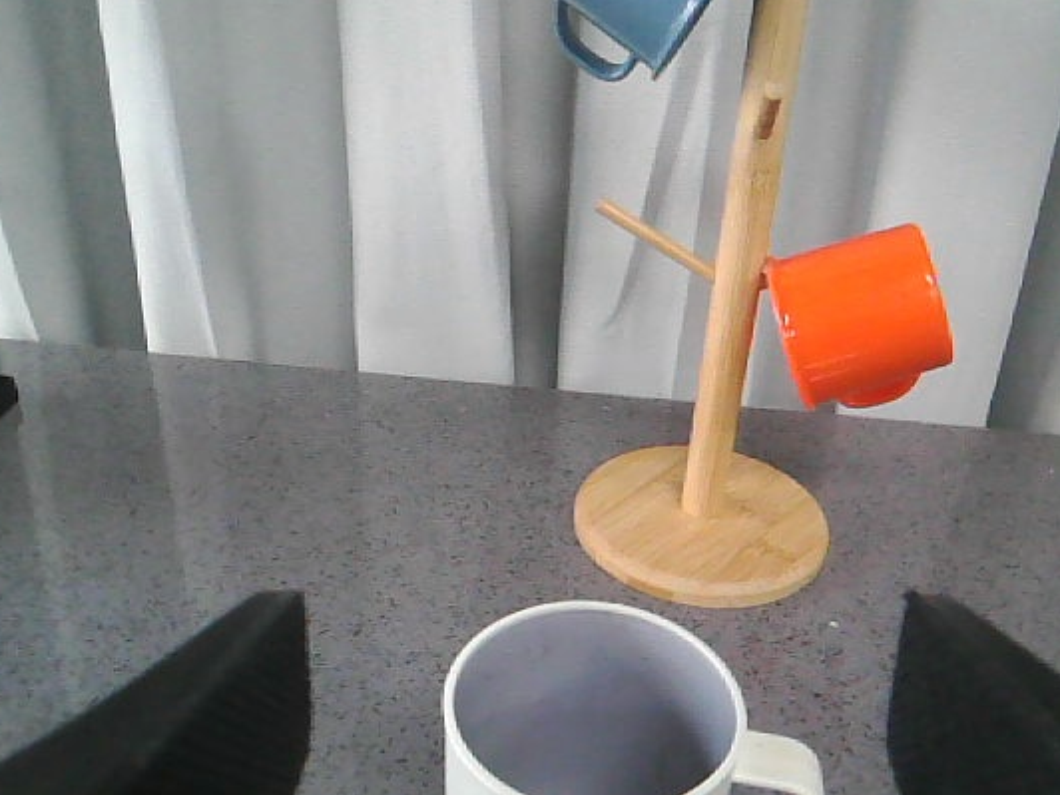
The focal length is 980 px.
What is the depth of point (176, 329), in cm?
64.8
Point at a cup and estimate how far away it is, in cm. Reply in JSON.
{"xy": [600, 744], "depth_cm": 32.3}
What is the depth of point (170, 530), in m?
0.481
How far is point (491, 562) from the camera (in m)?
0.478
